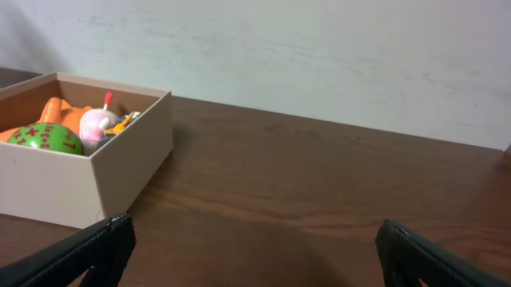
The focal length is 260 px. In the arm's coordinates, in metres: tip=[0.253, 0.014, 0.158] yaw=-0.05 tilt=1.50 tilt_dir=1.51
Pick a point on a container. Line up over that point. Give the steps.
Container: at (55, 189)
Spot straight below the gripper: below the picture
Offset right in the picture ≈ -0.190 m
Offset up in the picture ≈ 0.134 m
Picture right, in the arm's axes = (cos(yaw), sin(yaw)) = (cos(-0.05), sin(-0.05)) = (0.999, -0.050)
Picture up, in the arm's axes = (-sin(yaw), cos(yaw)) = (0.050, 0.999)
Move = offset right × picture right + offset up × picture up = -0.190 × (0.999, -0.050) + 0.134 × (0.050, 0.999) = (-0.183, 0.143) m
Goal = tip + move = (0.253, 0.014) + (-0.183, 0.143) = (0.070, 0.157) m
Distance to move = √((-0.183)² + 0.143²) = 0.232 m
Already lined up (within 0.02 m)? 0.232 ≥ 0.02, so no
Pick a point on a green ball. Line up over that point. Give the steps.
Green ball: at (46, 136)
Spot straight below the gripper: below the picture
Offset right in the picture ≈ -0.211 m
Offset up in the picture ≈ 0.169 m
Picture right, in the arm's axes = (cos(yaw), sin(yaw)) = (cos(-0.05), sin(-0.05)) = (0.999, -0.050)
Picture up, in the arm's axes = (-sin(yaw), cos(yaw)) = (0.050, 0.999)
Move = offset right × picture right + offset up × picture up = -0.211 × (0.999, -0.050) + 0.169 × (0.050, 0.999) = (-0.202, 0.179) m
Goal = tip + move = (0.253, 0.014) + (-0.202, 0.179) = (0.051, 0.193) m
Distance to move = √((-0.202)² + 0.179²) = 0.270 m
Already lined up (within 0.02 m)? 0.270 ≥ 0.02, so no
